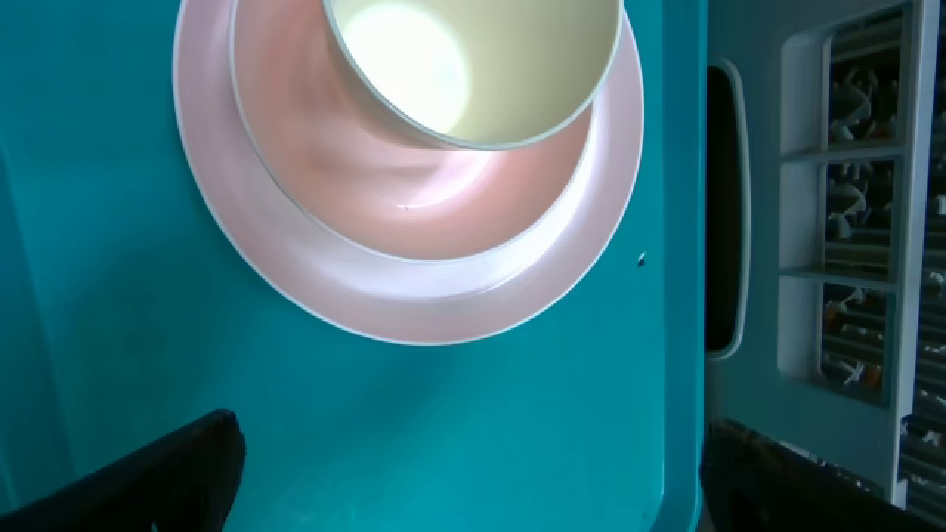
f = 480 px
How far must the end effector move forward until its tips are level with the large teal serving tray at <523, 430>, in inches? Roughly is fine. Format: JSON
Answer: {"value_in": 4}
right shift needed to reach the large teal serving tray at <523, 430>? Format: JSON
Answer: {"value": true}
